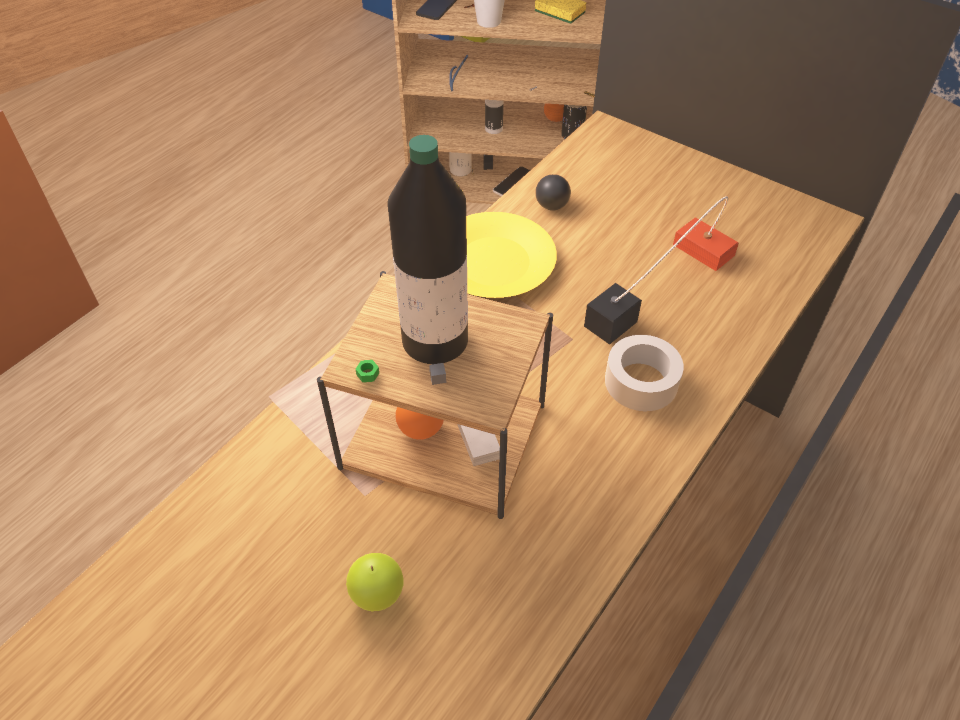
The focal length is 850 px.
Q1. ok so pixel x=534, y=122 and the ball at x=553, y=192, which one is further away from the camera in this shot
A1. Pixel x=534, y=122.

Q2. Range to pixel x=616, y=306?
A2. 1.38 meters.

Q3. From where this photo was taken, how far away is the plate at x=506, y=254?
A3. 1.53 meters.

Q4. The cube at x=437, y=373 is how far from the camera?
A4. 1.07 meters.

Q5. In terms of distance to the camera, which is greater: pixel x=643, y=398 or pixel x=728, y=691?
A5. Pixel x=728, y=691.

